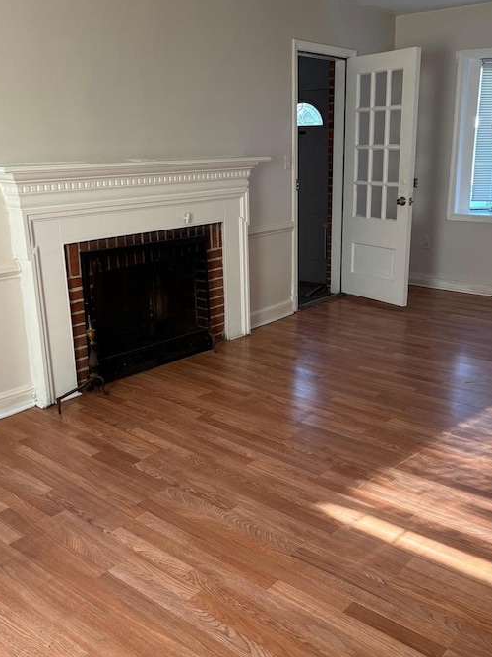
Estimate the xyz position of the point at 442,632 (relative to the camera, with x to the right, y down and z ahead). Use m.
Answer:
(0.59, 0.91, 1.90)

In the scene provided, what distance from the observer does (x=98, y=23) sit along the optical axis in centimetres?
351

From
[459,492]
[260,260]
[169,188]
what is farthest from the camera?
[260,260]

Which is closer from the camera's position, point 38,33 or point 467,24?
point 38,33

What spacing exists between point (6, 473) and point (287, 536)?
133cm

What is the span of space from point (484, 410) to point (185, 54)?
9.27ft

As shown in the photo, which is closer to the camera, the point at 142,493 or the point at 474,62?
the point at 142,493

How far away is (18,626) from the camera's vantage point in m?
1.97

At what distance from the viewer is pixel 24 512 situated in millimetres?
2560

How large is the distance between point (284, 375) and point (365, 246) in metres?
2.21

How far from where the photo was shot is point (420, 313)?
5.30 meters

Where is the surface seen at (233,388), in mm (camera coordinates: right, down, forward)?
(-72, 355, 3754)

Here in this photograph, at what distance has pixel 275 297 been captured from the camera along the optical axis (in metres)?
5.14

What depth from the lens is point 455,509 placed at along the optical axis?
99.4 inches

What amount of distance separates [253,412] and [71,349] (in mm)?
1094

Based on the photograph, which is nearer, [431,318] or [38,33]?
[38,33]

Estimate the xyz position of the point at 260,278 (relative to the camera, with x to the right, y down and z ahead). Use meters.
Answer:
(0.11, -0.39, 4.96)

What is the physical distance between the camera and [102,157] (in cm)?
366

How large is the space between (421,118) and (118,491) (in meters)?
4.92

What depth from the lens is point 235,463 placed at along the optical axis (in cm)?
290

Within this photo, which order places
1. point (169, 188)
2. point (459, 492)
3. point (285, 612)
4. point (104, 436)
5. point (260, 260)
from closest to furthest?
point (285, 612)
point (459, 492)
point (104, 436)
point (169, 188)
point (260, 260)

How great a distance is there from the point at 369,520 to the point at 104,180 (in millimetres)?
2253

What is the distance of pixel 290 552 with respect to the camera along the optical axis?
2.28 meters
